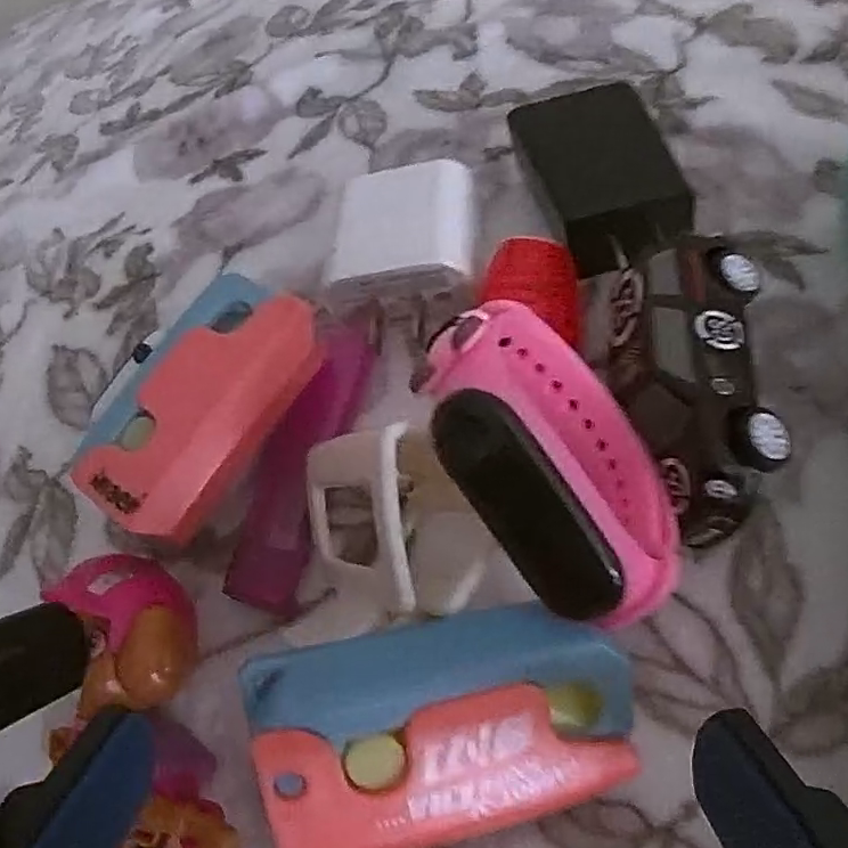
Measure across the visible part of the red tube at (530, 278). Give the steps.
Physical size: about 2.6 cm
Endpoints: (490, 259), (582, 303)
Size in the image = sqrt((582 - 490)^2 + (303 - 259)^2) = 102 px
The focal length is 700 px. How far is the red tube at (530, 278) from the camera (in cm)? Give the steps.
Depth = focal length * physical size / size in the image = 700 * 2.6 / 102 = 17.8 cm
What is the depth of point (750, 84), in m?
0.20
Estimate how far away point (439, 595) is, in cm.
12.4
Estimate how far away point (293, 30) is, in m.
0.30
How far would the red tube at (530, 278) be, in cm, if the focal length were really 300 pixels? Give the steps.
Depth = focal length * physical size / size in the image = 300 * 2.6 / 102 = 7.6 cm
